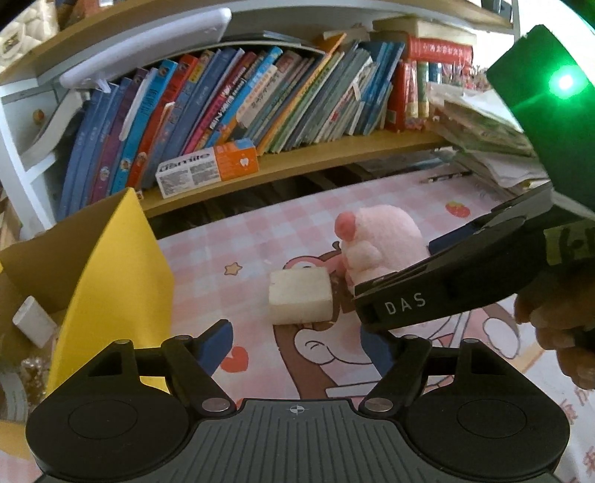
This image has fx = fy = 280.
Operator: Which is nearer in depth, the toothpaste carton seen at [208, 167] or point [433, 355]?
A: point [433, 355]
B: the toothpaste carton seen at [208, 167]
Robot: A
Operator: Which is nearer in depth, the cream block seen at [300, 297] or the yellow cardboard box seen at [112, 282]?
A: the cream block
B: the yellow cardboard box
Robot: B
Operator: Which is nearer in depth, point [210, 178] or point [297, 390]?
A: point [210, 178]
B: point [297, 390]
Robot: B
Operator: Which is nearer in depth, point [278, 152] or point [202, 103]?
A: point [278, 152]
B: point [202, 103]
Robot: B
